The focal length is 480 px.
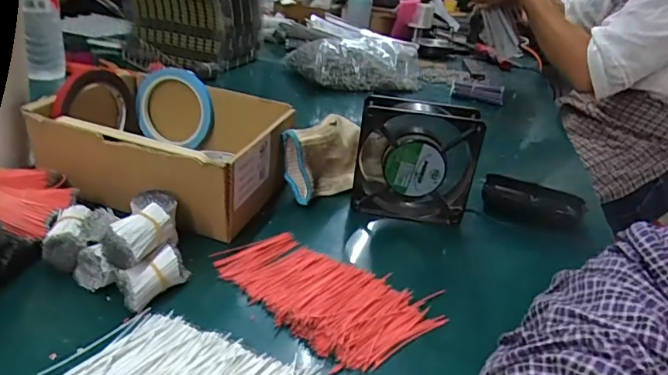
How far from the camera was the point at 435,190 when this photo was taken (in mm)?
497

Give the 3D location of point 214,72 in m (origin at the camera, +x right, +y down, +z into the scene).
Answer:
(-0.242, -0.233, 0.974)

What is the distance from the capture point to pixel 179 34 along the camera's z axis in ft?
3.347

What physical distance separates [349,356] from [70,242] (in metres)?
0.237

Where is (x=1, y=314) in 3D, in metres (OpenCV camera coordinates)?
(-0.238, 0.091, 0.345)

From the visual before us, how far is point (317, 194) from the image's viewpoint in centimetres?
54.4

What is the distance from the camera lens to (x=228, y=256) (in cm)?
42.8

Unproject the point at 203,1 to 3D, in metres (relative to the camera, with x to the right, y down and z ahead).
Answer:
(-0.272, -0.388, 1.003)

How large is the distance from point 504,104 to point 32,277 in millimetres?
855

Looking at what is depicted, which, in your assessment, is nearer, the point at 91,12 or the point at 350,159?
the point at 350,159

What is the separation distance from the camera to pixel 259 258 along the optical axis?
16.76 inches

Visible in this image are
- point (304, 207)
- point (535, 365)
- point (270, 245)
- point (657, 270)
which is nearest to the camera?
point (535, 365)

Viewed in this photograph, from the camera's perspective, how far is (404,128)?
48.5cm

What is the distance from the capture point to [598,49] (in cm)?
82.3

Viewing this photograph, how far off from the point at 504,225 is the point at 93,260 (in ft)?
1.291

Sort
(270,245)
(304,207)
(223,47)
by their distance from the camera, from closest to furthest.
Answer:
(270,245)
(304,207)
(223,47)

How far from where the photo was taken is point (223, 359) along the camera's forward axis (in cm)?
31.3

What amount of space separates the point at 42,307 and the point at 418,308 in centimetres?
28.4

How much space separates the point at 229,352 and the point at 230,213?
0.149 m

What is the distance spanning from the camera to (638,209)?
952 mm

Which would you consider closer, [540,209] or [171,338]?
[171,338]

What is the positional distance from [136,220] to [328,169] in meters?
0.250
